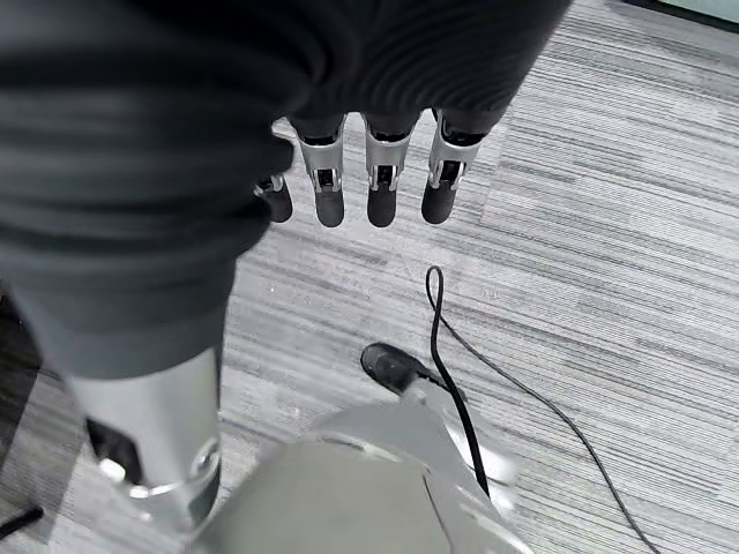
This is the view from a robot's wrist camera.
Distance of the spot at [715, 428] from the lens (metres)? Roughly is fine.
~0.55 m
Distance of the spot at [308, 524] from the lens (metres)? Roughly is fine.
~0.14 m
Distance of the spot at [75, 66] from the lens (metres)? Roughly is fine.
~0.04 m
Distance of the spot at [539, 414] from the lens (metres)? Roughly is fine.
~0.57 m
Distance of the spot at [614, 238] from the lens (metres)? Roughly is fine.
~0.59 m
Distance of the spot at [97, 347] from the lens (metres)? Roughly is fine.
~0.06 m
